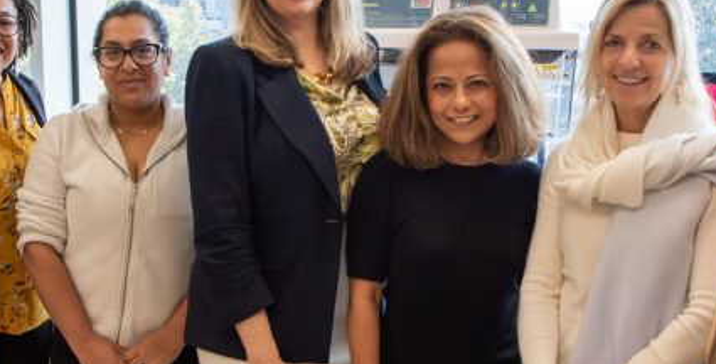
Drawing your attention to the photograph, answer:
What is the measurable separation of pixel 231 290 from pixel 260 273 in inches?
2.3

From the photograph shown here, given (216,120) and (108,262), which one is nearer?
(216,120)

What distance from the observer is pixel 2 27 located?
6.53 ft

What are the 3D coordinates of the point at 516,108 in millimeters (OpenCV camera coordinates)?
(271, -127, 1614)

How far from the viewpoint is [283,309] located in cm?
163

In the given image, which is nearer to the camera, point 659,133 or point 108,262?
point 659,133

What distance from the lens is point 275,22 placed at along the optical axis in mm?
1688

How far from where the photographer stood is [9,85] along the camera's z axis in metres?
2.13

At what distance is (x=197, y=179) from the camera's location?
1620 millimetres

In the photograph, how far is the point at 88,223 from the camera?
6.19 ft

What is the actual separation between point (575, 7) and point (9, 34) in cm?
126

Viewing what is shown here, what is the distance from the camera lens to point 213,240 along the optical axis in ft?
5.26

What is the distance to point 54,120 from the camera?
6.45 ft

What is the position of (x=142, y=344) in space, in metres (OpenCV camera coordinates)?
(-0.44, 0.33, 1.88)

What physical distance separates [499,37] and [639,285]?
1.56 ft

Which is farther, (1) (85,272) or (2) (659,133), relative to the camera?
(1) (85,272)

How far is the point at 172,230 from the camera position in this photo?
191cm

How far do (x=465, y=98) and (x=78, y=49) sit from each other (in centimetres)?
216

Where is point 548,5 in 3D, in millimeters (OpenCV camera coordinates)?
(409, -380, 2016)

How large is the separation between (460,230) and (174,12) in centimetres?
196

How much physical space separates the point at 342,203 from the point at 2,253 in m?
0.83
